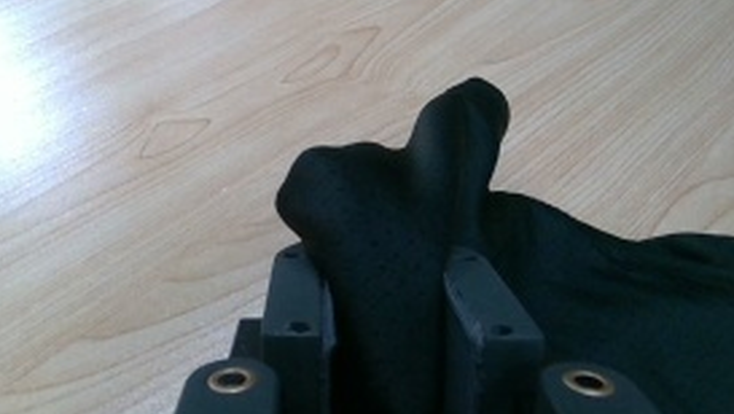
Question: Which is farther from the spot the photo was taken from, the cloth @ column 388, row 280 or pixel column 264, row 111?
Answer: pixel column 264, row 111

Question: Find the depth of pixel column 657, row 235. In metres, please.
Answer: 0.212

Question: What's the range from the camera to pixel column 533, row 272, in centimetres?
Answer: 18.9

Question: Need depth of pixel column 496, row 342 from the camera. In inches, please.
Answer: 3.1

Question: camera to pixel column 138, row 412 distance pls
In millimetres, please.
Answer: 147

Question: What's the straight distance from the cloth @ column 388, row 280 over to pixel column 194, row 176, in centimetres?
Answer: 12.9

